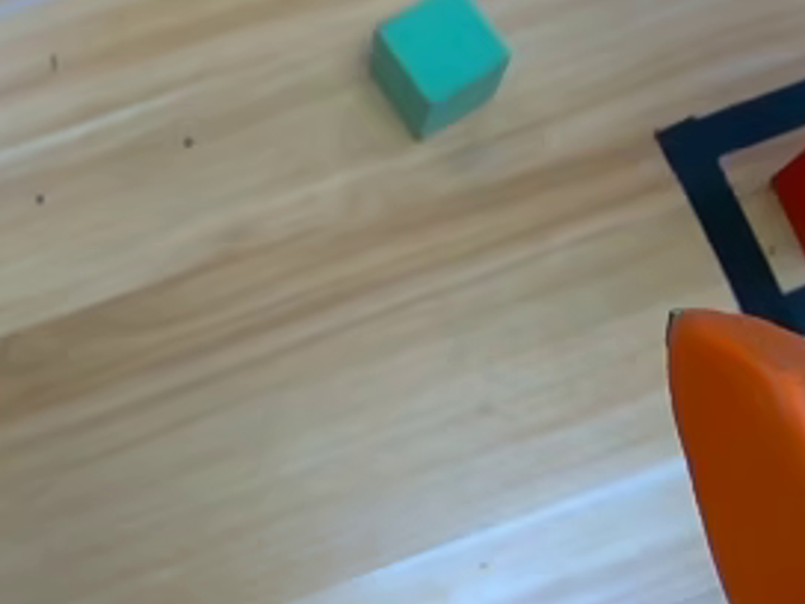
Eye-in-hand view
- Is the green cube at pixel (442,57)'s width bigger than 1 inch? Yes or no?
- Yes.
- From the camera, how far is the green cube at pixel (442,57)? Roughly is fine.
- 0.46 meters.
